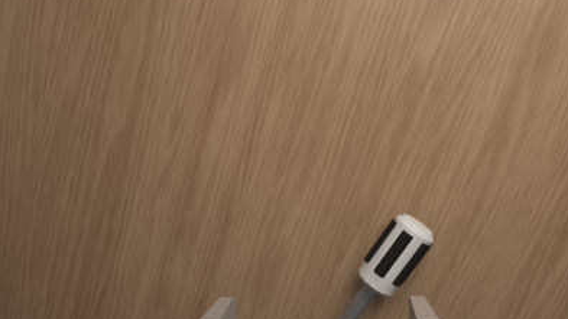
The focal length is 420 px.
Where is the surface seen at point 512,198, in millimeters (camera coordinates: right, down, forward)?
(118, 20, 201)

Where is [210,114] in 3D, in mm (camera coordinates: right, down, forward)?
(-37, -22, 224)

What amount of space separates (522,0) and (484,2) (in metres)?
0.017

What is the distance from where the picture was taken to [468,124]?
0.201m

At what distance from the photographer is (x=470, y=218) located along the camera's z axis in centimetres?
20.7

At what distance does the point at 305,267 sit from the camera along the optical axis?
227 mm

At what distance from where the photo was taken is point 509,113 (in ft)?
0.645

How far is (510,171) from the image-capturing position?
200mm

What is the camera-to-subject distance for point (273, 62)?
0.215 metres

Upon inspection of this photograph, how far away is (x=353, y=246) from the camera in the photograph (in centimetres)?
22.0

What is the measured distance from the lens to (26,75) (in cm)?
23.9

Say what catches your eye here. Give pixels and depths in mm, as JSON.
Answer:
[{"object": "screwdriver", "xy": [376, 279], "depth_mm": 197}]
